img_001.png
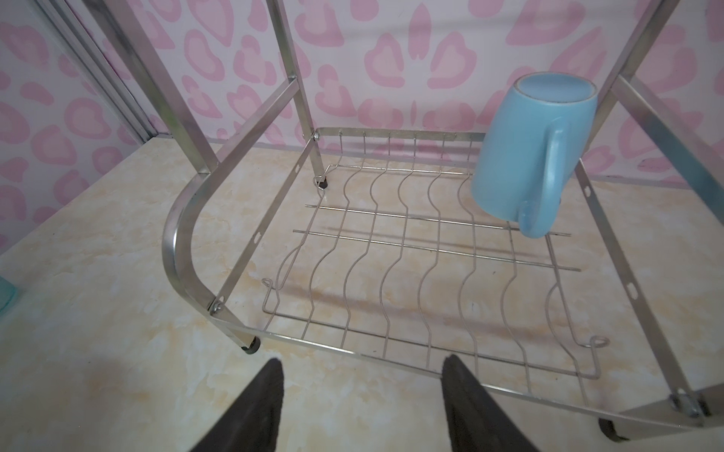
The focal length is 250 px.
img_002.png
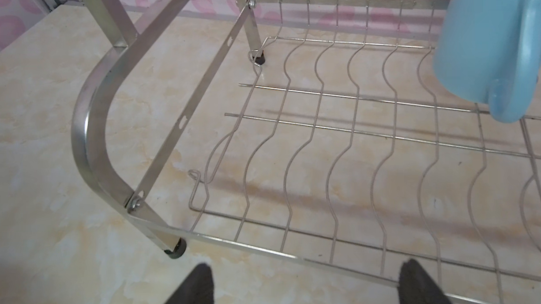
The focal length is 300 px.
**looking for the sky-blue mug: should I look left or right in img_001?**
right

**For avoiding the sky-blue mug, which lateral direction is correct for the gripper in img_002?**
left

